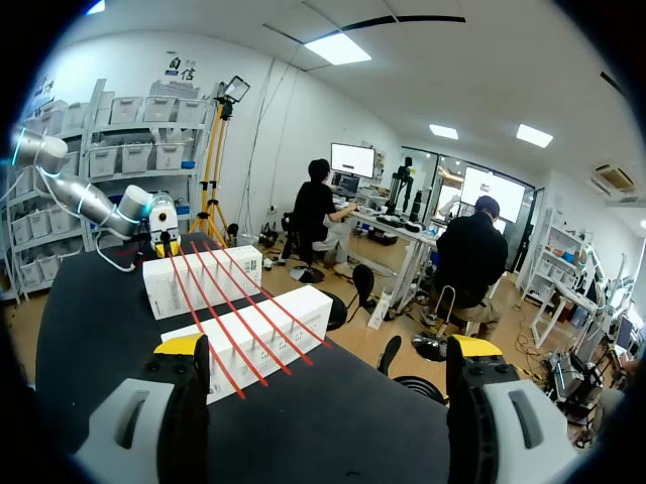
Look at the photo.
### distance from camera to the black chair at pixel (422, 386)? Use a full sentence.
The camera depth at the black chair at pixel (422, 386) is 700 millimeters.

